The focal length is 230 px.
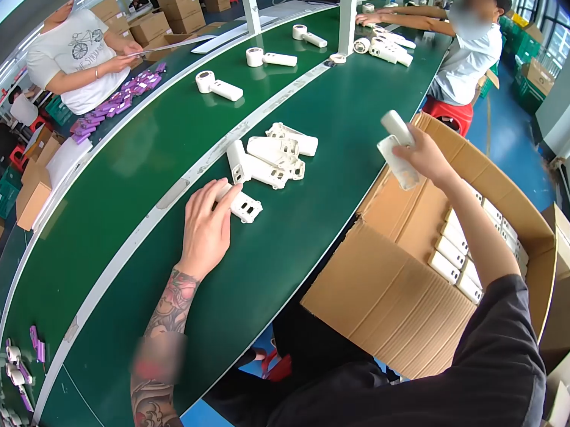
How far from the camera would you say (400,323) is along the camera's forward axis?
0.37 metres

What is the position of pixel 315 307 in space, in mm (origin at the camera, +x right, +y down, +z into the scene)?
(60, 180, 419)

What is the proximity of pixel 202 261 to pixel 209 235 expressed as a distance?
0.144ft

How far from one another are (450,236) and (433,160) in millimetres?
295

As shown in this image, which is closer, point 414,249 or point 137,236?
point 137,236

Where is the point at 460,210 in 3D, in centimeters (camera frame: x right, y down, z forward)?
(29.7, -0.8, 31.3)

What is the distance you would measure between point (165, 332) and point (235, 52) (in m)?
1.09

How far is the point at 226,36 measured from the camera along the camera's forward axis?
2.565ft

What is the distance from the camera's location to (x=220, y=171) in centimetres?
46.9

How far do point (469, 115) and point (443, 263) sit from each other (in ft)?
3.60

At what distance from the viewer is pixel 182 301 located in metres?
0.31

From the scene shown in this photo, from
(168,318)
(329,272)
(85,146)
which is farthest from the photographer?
(85,146)

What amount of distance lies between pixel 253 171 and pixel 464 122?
1.32 metres

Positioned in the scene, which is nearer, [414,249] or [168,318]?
[168,318]

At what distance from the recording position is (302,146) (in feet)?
1.51

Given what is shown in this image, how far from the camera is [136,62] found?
238.0 centimetres

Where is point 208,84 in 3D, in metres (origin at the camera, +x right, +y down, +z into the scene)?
(-0.218, -0.381, 0.581)

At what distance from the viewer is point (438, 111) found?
1044 millimetres

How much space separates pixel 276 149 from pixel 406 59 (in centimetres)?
66.6

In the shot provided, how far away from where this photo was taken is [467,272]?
455 mm

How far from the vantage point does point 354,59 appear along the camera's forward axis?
0.69 metres

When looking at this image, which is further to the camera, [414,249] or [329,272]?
[414,249]

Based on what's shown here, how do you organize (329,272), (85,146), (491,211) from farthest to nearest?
(85,146) > (491,211) > (329,272)
